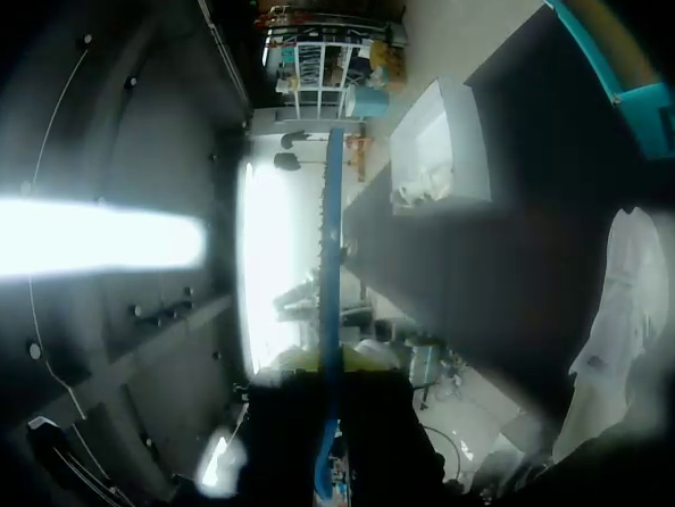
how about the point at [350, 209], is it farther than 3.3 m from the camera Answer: Nope.
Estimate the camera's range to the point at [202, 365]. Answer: ~3.64 m.
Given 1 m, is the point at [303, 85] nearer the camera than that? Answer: Nope.
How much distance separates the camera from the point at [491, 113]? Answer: ~0.36 m.
